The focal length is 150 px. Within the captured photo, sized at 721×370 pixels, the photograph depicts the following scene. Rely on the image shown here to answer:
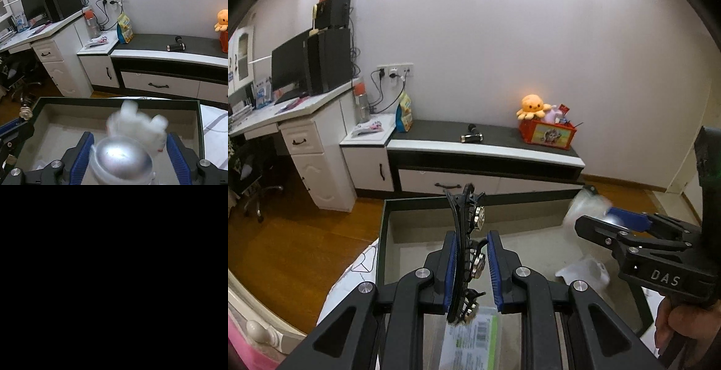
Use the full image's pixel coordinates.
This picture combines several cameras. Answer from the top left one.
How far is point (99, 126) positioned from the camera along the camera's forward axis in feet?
0.813

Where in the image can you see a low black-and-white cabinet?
(192, 70)

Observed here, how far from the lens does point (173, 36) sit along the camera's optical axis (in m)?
1.037

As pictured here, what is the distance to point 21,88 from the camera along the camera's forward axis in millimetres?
1707

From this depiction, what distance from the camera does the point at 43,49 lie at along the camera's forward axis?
103.4 cm

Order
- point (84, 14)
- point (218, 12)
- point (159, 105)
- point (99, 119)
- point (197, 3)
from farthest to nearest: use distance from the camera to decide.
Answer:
point (84, 14) > point (197, 3) > point (218, 12) > point (99, 119) > point (159, 105)

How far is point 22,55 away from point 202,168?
2.021 metres

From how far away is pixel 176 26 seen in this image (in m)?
1.011

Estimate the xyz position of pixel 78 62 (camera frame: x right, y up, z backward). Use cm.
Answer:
(-30.1, 25.2, -120.0)

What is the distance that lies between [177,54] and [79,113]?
81.1 cm

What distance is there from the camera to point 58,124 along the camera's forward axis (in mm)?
277

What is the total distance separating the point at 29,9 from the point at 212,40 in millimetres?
1802

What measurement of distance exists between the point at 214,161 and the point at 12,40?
6.687ft

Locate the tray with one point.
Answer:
(199,125)

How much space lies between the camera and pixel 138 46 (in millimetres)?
1034

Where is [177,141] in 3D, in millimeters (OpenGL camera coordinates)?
(43, -34, -92)

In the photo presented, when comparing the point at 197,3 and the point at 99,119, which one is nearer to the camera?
the point at 99,119

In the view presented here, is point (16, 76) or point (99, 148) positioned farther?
point (16, 76)

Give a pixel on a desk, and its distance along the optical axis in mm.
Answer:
(43,33), 915 mm

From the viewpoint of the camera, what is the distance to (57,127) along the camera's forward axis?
0.272 meters
